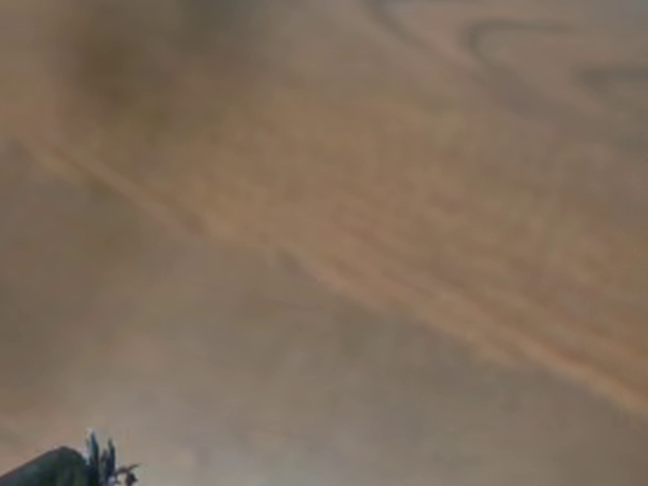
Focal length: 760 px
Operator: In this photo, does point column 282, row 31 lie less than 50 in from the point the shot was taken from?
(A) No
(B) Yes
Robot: (B)
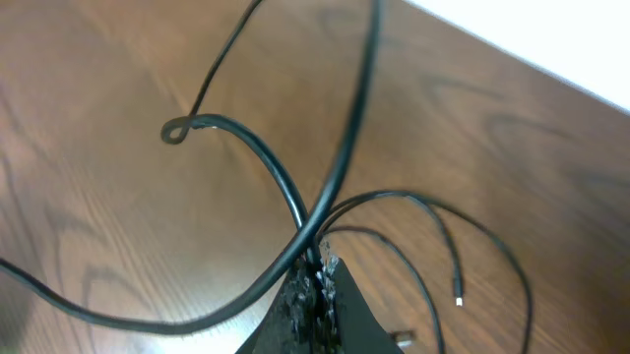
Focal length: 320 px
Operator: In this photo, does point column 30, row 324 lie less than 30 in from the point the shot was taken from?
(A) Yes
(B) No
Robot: (A)
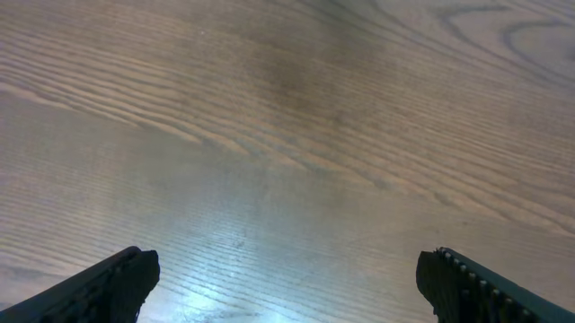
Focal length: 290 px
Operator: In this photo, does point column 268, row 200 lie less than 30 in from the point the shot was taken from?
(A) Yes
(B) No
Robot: (A)
